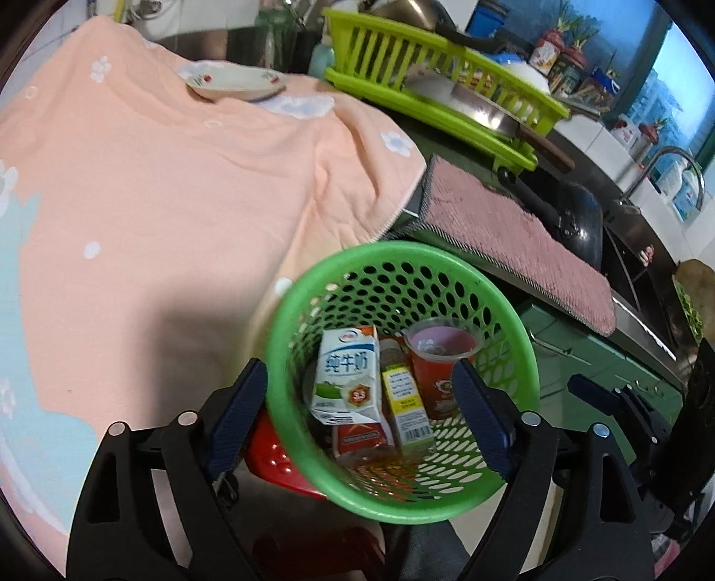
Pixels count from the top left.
From the viewpoint of this shot, is point (474, 67) under 200 mm away? (Y/N)
Answer:
N
What's the depth of point (570, 288) in this frame? A rough figure will do.
Answer:
291 mm
Range to point (236, 271)? A rough figure will do.
Answer:
183 mm
Point (378, 270) is it farther from camera than point (443, 160)? (Y/N)
Answer:
N
